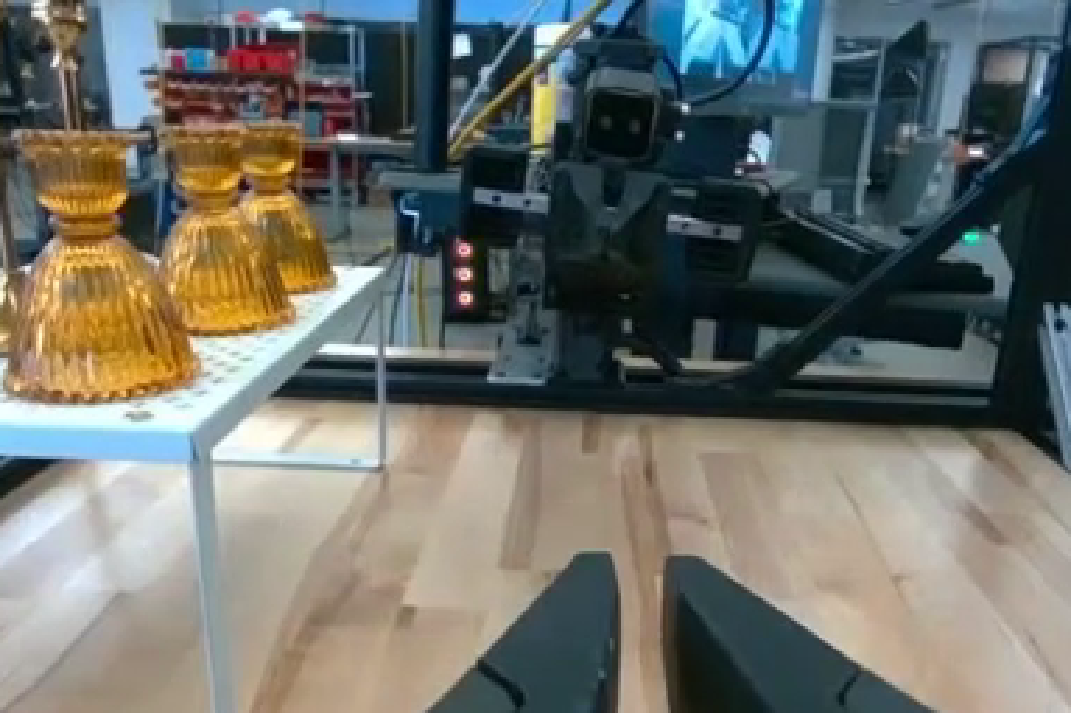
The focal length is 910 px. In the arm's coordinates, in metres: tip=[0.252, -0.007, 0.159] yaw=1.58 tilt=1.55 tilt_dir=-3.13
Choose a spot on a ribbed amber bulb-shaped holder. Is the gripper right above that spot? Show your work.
Ribbed amber bulb-shaped holder: at (99, 345)
Where the gripper would land: below the picture
Offset right in the picture ~ -0.160 m
Offset up in the picture ~ 0.187 m
Picture right, in the arm's axes = (cos(yaw), sin(yaw)) = (cos(1.58), sin(1.58)) = (-0.009, 1.000)
Picture up, in the arm's axes = (-sin(yaw), cos(yaw)) = (-1.000, -0.009)
Move = offset right * picture right + offset up * picture up = -0.160 * (-0.009, 1.000) + 0.187 * (-1.000, -0.009) = (-0.186, -0.162) m
Goal = tip + move = (0.252, -0.007) + (-0.186, -0.162) = (0.066, -0.169) m
Length of the move = sqrt((-0.186)**2 + (-0.162)**2) = 0.247 m
Lined up (within 0.02 m)? 0.247 >= 0.02, so no
